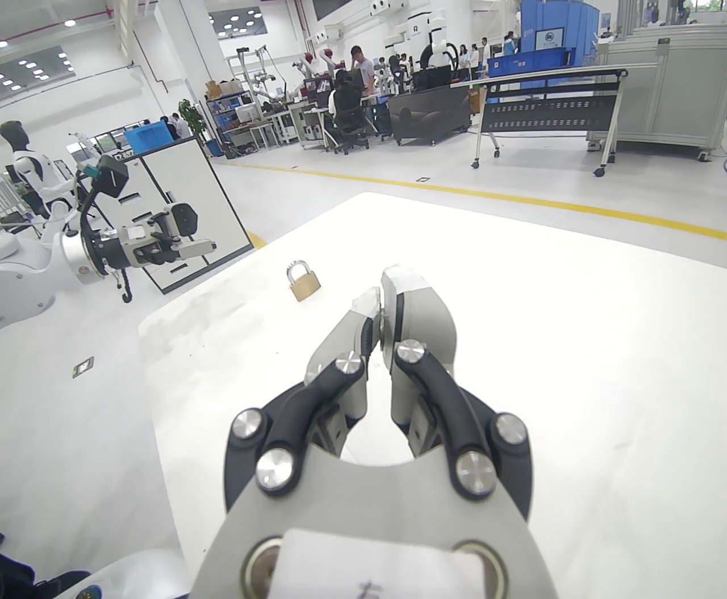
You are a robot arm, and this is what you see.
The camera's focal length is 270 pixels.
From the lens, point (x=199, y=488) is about 0.8 feet away.
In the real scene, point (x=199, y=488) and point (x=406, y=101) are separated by 13.7 feet, point to point.
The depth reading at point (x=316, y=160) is 14.2 feet.
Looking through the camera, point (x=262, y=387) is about 1.1 feet away.
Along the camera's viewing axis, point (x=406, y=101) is 11.3 feet out.
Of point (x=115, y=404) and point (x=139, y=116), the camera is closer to point (x=115, y=404).
